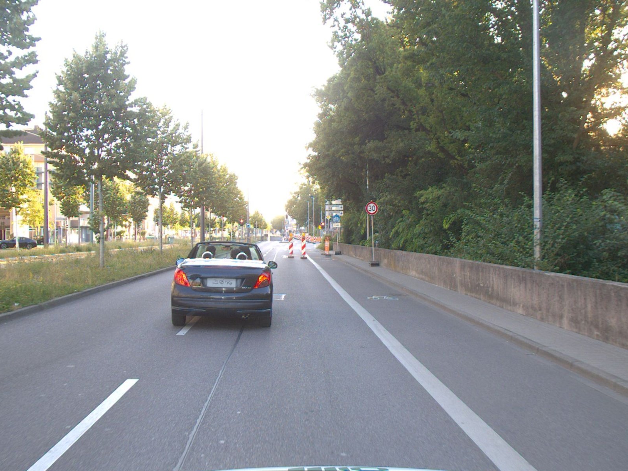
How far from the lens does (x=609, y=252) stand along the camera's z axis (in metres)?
13.1

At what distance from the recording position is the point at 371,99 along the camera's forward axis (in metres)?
26.7

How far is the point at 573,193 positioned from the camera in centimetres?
1376

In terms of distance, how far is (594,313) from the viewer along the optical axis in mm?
9136

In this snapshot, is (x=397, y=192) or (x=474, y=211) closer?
(x=474, y=211)

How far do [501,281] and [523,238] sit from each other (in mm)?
989

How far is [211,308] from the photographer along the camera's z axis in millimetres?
9684

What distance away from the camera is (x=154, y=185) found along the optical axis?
30.3 meters

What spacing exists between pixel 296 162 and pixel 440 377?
41047 mm

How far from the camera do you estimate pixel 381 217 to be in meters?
32.1

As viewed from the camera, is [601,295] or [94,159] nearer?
[601,295]

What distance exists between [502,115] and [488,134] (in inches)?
20.8

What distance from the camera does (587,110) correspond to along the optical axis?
544 inches

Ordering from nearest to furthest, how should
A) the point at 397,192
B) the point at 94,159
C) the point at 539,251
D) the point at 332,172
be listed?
the point at 539,251 < the point at 94,159 < the point at 397,192 < the point at 332,172

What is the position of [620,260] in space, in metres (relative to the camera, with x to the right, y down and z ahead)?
(6.21, 0.48, 12.93)

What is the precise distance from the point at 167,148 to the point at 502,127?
18.9m

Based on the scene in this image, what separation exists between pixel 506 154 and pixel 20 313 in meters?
11.5

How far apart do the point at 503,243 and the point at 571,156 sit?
2.37 m

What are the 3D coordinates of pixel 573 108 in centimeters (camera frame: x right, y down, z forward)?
(616, -288, 1511)

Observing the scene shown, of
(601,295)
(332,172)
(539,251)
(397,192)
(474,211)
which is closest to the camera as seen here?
(601,295)

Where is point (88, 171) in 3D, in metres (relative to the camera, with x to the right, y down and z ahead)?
(-7.50, -2.03, 20.98)

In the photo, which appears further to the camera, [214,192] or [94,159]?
[214,192]

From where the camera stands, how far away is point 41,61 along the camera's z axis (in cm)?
1112
